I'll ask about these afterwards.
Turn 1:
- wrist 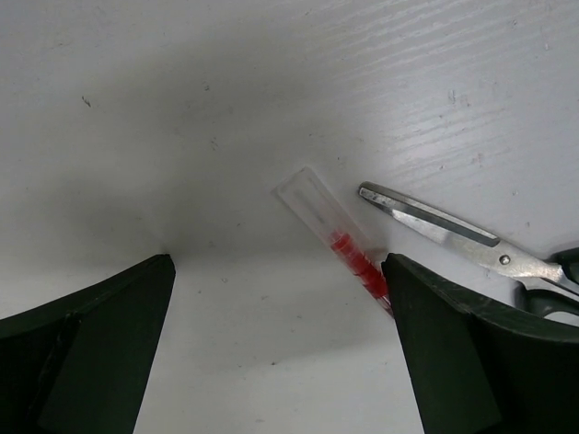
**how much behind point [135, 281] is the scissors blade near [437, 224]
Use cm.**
2.6cm

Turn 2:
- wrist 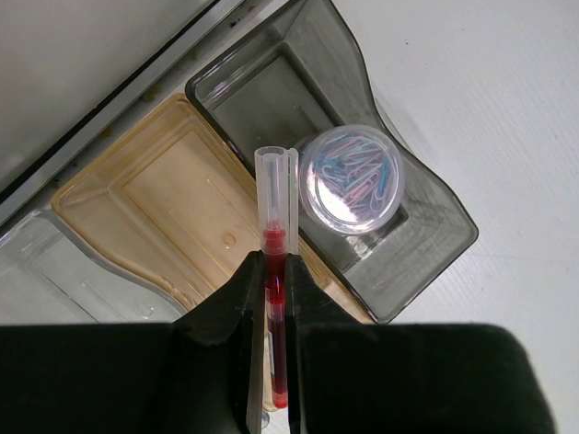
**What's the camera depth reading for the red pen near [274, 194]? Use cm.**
13.1cm

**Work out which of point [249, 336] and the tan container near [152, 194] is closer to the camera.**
point [249, 336]

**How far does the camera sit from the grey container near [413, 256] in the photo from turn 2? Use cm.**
22.5cm

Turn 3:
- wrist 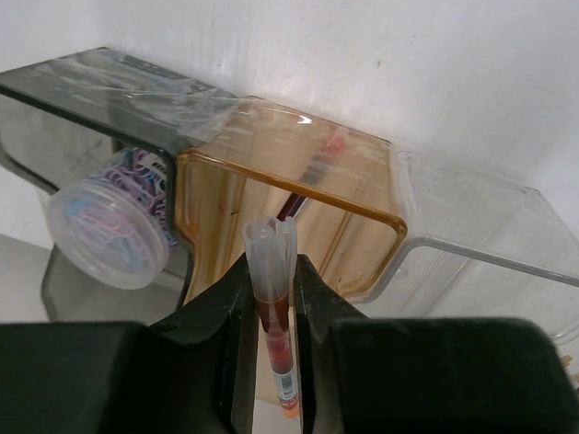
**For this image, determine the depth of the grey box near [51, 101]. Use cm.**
12.0cm

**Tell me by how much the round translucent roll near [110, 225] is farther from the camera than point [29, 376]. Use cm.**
13.3cm

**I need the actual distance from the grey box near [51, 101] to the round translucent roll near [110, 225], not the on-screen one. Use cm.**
6.1cm

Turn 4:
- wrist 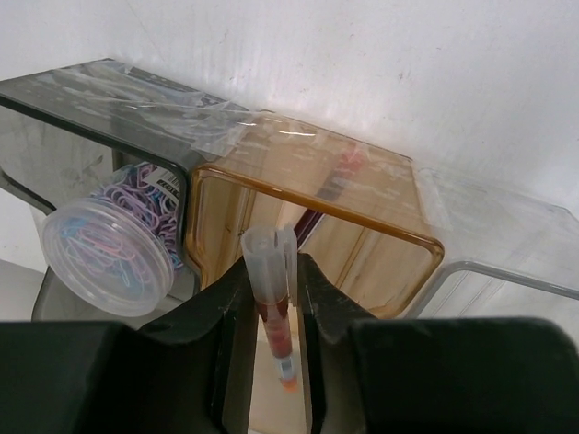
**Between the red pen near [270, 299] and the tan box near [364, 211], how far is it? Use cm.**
4.2cm

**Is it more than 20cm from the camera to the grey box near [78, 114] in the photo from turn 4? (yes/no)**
no

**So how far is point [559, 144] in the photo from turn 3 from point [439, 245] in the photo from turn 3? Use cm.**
8.8cm

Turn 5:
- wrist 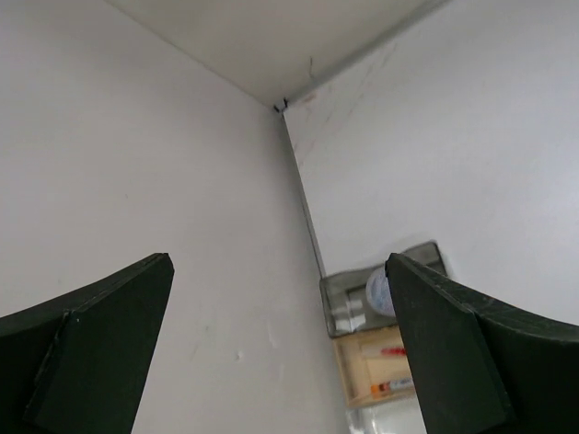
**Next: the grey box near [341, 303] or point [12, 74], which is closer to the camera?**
point [12, 74]

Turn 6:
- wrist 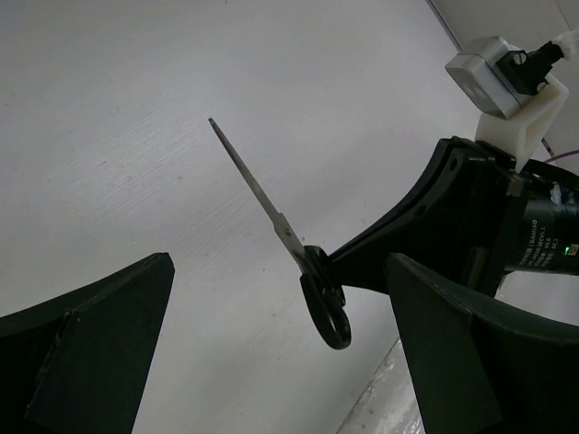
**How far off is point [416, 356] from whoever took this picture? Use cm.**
11.4cm

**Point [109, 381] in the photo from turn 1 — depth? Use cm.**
9.8cm

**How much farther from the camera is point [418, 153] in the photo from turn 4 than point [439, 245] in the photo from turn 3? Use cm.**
4.5cm

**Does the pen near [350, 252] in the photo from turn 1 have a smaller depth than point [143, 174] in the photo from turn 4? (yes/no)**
yes

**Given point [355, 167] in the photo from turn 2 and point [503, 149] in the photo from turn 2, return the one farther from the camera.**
point [503, 149] in the photo from turn 2

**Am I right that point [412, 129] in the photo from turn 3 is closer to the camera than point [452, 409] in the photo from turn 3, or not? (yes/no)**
no

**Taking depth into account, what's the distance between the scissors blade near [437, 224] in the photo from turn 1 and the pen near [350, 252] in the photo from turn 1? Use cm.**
3.6cm

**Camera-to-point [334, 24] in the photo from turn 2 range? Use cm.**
17.0cm

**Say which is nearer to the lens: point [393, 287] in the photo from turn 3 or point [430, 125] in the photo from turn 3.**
point [430, 125] in the photo from turn 3

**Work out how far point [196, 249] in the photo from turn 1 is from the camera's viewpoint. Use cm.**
14.6cm

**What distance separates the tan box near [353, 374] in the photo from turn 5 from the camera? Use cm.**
48.0cm

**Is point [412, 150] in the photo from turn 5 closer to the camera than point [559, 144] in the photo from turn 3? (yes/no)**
no

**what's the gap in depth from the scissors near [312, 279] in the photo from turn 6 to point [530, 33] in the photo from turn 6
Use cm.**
49.3cm

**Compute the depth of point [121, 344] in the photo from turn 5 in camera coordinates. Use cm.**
10.7cm

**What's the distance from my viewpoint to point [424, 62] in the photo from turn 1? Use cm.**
11.0cm

